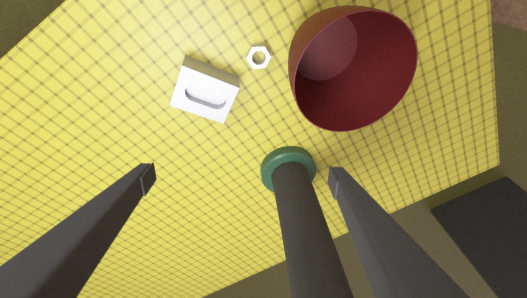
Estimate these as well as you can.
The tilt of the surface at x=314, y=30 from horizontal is 87 deg.
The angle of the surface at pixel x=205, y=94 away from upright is 90 deg.
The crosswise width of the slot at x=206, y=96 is 2cm.
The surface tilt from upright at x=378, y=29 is 11 deg.
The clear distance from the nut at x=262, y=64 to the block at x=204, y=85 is 2cm.
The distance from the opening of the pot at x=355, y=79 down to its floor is 10cm.
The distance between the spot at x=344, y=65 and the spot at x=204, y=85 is 18cm.
